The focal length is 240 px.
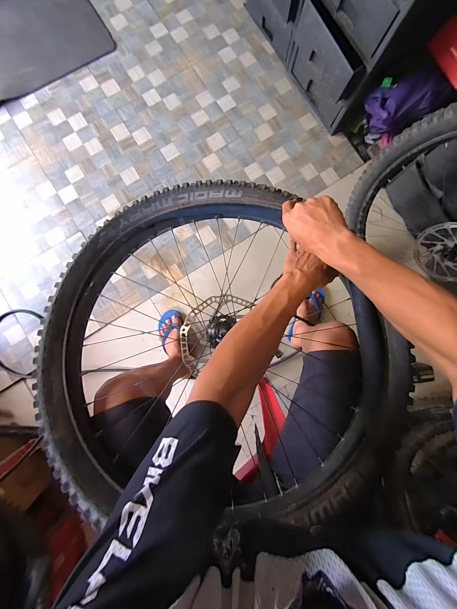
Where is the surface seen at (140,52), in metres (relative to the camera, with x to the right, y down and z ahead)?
(-0.384, -1.117, 1.017)

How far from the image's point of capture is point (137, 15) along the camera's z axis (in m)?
1.013

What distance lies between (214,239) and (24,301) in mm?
807

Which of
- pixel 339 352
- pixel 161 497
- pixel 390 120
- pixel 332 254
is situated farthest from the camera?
pixel 390 120

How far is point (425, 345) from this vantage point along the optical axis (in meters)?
0.307

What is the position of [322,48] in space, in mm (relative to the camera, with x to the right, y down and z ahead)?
(327, -888, 758)

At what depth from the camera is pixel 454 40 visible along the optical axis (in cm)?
66.1

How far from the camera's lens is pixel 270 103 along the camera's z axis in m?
0.985

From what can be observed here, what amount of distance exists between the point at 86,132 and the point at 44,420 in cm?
113.6

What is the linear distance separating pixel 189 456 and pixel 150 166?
3.658 ft

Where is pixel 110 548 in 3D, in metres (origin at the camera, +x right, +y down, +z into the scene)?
(-0.085, 0.177, 0.194)

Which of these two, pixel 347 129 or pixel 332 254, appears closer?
pixel 332 254

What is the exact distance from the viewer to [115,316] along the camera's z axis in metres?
1.011

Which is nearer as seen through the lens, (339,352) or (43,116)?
(339,352)

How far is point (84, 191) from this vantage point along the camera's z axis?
40.06 inches

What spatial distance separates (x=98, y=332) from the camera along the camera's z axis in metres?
1.044

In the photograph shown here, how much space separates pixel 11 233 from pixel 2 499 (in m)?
0.946

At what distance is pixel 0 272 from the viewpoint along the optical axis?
1030 millimetres

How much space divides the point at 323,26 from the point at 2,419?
1.824 m

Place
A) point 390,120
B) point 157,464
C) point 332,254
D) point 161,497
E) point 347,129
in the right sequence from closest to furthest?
point 161,497 → point 157,464 → point 332,254 → point 390,120 → point 347,129

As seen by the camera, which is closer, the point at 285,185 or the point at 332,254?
the point at 332,254

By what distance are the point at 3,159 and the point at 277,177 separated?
1.162 metres

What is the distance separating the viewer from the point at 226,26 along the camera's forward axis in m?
1.008
